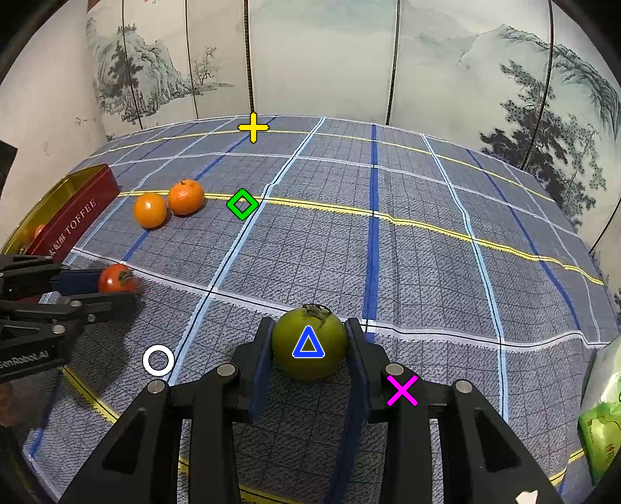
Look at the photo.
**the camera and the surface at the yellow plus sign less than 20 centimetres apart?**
No.

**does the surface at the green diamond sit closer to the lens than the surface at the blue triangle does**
No.

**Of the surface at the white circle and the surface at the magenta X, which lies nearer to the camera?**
surface at the magenta X

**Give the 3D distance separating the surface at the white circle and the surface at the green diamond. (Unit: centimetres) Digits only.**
15.6

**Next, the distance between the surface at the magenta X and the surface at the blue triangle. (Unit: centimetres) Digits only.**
4.5

